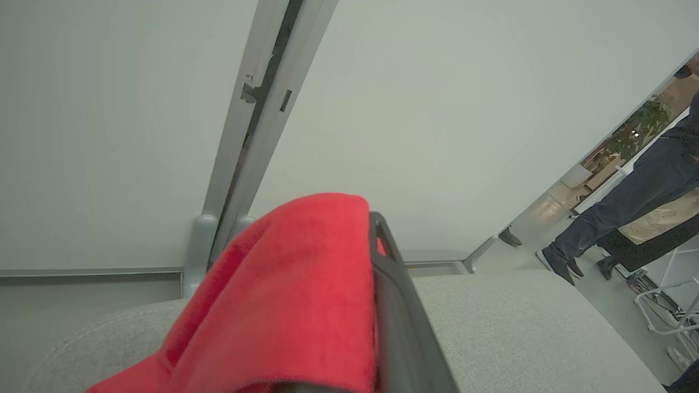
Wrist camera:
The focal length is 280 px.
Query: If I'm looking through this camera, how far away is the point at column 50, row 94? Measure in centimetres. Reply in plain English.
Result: The distance from the camera to the point at column 50, row 94 is 30.5 cm.
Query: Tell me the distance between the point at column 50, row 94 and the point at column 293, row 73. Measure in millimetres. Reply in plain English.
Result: The point at column 50, row 94 and the point at column 293, row 73 are 282 mm apart.
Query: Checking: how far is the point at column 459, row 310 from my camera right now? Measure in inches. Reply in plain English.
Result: Measured from the camera, the point at column 459, row 310 is 17.7 in away.
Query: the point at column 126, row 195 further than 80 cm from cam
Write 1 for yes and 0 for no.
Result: 0
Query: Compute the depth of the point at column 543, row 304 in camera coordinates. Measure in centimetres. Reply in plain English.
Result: The point at column 543, row 304 is at a depth of 60.1 cm.
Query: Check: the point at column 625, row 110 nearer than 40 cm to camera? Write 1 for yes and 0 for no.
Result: 0
